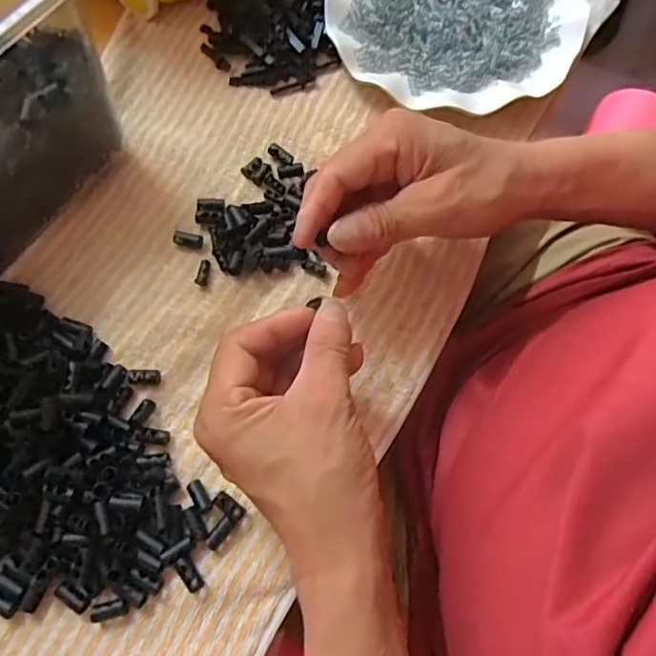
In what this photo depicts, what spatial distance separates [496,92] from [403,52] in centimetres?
7.2

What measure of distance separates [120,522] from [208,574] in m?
0.056

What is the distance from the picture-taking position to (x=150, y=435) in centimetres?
33.5

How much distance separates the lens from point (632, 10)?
109.4cm

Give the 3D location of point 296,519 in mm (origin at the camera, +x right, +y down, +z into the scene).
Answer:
(-14, 82, 242)

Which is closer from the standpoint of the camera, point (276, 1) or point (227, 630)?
point (227, 630)

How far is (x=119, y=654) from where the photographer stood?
29.9 centimetres

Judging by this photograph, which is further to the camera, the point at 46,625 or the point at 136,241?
the point at 136,241

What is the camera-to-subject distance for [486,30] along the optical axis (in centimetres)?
40.9

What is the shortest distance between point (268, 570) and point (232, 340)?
0.130m

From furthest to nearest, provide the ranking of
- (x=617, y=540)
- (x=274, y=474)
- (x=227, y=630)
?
(x=227, y=630) → (x=274, y=474) → (x=617, y=540)

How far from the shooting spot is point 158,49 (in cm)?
44.2

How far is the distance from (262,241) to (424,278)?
10.9 cm

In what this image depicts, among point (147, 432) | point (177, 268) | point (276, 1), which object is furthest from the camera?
point (276, 1)

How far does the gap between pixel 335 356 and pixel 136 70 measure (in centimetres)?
30.5

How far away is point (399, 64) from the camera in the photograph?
0.406m

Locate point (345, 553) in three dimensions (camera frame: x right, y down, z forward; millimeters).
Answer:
(7, 95, 238)

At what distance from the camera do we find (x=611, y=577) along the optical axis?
208 millimetres

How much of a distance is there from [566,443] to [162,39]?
0.413 meters

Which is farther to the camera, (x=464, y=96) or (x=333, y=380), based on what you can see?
(x=464, y=96)

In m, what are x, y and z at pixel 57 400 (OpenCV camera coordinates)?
(-0.155, 0.042, 0.324)

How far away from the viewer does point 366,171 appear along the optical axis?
11.44 inches

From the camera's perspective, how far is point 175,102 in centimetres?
42.2
